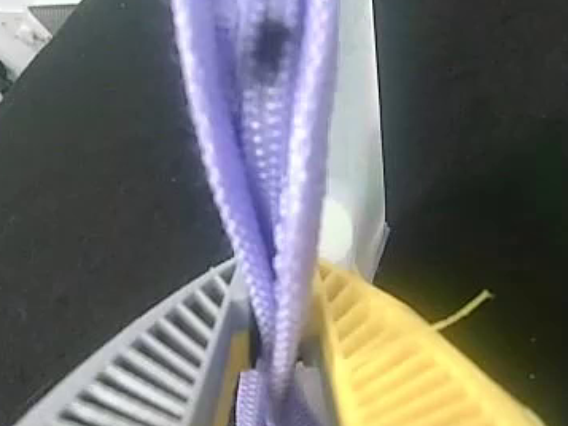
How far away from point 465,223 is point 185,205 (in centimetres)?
15.6

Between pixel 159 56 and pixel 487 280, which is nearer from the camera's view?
pixel 487 280

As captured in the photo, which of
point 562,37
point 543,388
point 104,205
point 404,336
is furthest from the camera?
point 104,205

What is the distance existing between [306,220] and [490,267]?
0.181 m

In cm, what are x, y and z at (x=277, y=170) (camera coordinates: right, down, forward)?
(-0.1, -0.6, 11.1)

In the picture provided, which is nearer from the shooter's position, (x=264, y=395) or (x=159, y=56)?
(x=264, y=395)

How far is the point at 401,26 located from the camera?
0.378 metres

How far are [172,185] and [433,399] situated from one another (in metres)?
0.319

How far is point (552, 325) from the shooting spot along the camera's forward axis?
25.1 centimetres

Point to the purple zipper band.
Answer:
[268, 105]

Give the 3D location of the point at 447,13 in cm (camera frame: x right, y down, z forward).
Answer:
(8.5, -10.4, 36.6)

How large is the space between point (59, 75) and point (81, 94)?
0.144 feet

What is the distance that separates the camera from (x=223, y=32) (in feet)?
0.341

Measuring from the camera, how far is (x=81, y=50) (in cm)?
54.0

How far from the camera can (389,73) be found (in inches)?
14.25

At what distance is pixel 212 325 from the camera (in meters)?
0.116

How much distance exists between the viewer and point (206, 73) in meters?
0.104

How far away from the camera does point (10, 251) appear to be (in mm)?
440
